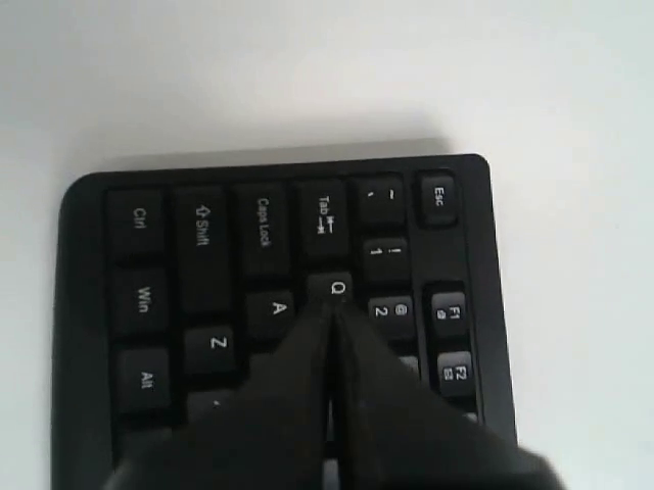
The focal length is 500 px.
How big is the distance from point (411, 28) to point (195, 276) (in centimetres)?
11.9

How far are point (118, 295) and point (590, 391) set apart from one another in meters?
0.166

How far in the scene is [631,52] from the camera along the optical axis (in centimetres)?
19.6

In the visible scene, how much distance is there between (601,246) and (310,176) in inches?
4.45

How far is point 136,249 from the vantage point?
0.154 metres

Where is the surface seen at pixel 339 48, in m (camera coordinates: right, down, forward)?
(0.005, -0.064, 0.184)

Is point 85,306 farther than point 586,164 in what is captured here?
No

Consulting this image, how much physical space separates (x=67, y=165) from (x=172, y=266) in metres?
0.053

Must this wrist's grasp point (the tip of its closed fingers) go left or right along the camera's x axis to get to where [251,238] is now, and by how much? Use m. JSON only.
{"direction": "left", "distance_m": 0.025}

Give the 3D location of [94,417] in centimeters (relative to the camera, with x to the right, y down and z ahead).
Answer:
(-6.9, 5.7, 15.1)

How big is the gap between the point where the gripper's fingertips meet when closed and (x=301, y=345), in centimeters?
3.0

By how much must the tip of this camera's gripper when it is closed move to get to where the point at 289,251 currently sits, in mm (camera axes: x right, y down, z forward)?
(-13, -25, 38)

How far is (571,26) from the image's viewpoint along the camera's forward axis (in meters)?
0.195

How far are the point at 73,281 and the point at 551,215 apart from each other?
0.542 ft

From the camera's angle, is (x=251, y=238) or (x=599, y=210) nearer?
(x=251, y=238)

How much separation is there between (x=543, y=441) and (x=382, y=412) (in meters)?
0.142

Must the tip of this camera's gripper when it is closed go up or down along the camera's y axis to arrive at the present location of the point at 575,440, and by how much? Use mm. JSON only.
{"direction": "down", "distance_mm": 44}

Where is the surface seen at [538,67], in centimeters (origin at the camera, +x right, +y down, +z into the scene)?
(8.0, -5.9, 19.2)

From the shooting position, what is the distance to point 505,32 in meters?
0.192

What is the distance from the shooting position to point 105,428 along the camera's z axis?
15.1 centimetres

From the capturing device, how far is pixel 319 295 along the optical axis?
6.18 inches

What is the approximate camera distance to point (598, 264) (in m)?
0.188

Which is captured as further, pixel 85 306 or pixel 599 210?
pixel 599 210

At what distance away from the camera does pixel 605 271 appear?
0.617 feet

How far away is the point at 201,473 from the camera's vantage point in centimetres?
5.2
